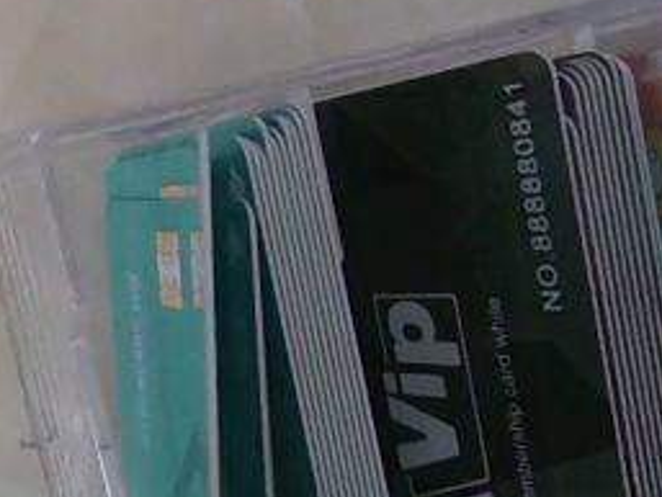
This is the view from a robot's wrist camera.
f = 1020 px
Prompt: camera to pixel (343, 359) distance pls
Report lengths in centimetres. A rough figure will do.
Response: roughly 12cm

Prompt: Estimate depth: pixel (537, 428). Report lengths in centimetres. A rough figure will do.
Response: roughly 13cm

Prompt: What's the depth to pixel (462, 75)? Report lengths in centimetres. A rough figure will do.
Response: roughly 12cm

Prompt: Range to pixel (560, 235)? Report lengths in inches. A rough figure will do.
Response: roughly 5in

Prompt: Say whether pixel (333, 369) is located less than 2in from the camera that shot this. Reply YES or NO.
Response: NO

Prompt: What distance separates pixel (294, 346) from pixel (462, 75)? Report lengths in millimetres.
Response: roughly 38mm

